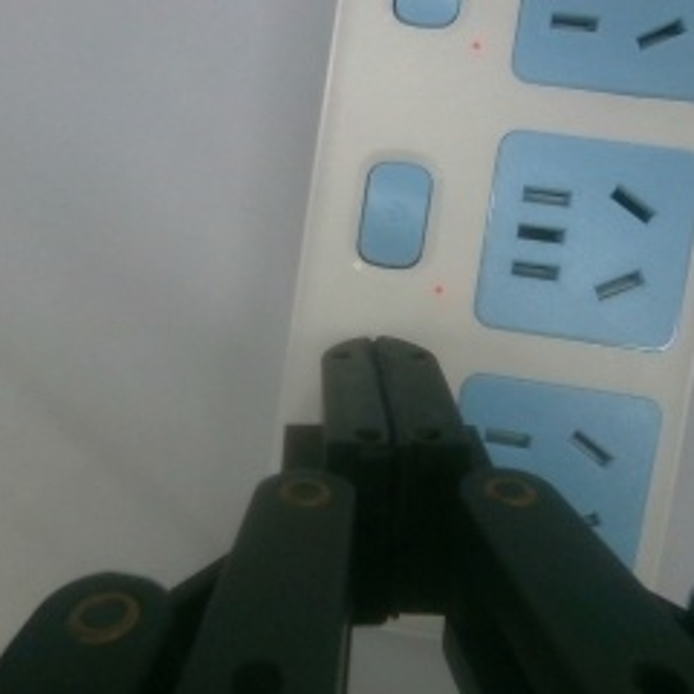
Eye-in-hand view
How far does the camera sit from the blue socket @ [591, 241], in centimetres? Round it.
around 11 centimetres
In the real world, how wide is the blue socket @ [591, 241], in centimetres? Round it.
around 3 centimetres
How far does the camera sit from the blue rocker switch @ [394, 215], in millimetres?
around 111 millimetres
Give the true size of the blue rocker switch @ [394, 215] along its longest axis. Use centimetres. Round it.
around 2 centimetres
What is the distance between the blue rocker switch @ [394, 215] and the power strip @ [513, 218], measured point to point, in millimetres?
around 20 millimetres
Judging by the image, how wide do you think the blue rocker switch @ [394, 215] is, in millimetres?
around 12 millimetres
